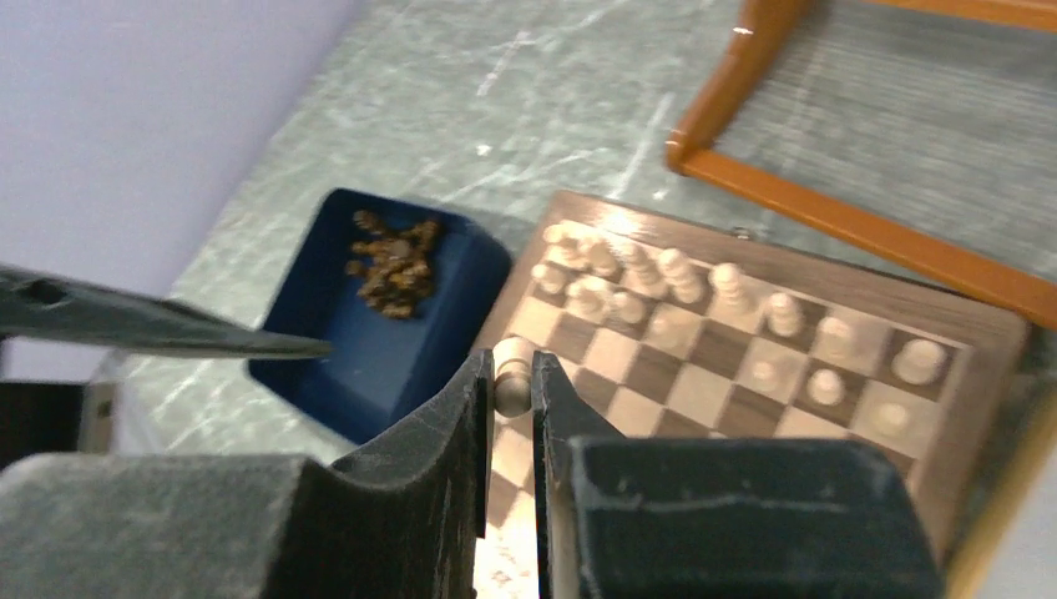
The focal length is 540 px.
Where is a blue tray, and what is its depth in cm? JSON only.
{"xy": [394, 361], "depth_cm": 46.2}
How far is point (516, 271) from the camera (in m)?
0.407
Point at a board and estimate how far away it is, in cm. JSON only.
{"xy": [669, 392], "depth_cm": 32.6}
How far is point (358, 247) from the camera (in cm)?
50.9
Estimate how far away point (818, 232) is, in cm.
34.1
